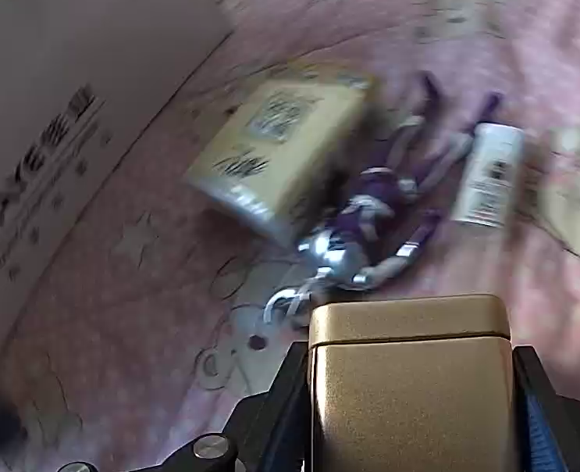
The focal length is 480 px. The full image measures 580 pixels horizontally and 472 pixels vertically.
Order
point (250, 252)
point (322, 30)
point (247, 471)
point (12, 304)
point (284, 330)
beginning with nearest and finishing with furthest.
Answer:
point (247, 471)
point (284, 330)
point (250, 252)
point (12, 304)
point (322, 30)

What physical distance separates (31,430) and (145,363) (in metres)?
0.075

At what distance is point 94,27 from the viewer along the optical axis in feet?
0.689

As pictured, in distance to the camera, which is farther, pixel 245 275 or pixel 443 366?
pixel 245 275

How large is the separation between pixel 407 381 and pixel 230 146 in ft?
0.403

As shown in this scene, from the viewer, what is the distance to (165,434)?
0.161 metres

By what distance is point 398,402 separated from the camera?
94mm

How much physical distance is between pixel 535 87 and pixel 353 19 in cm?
11.3

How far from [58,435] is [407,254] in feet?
0.539

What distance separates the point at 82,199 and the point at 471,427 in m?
0.221

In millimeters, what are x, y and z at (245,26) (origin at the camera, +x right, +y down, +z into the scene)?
(-34, -130, 284)

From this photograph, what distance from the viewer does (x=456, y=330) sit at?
9.7 centimetres

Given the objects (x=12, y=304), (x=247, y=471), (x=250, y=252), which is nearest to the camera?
(x=247, y=471)

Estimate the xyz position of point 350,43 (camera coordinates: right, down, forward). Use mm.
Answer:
(28, -101, 237)

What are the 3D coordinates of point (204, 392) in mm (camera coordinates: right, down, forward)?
(-33, 55, 164)

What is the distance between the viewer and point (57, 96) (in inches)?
8.17

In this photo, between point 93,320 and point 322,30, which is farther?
point 322,30

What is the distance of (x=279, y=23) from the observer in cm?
27.2

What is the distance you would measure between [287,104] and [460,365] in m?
0.129

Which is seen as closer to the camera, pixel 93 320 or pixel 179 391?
pixel 179 391

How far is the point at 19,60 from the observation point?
7.22 inches

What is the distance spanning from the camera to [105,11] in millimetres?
212

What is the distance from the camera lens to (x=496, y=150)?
0.163 metres
